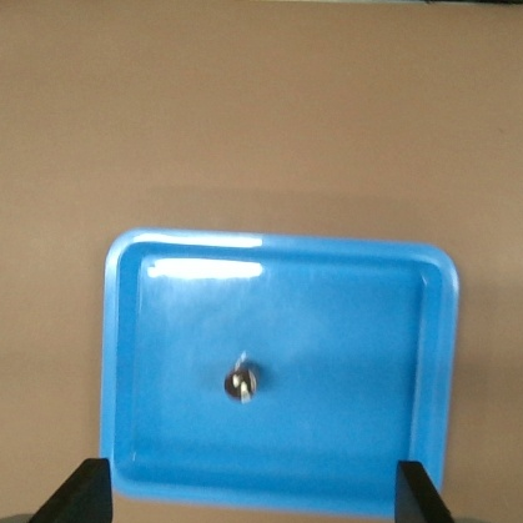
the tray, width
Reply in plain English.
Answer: About 13.2 in across.
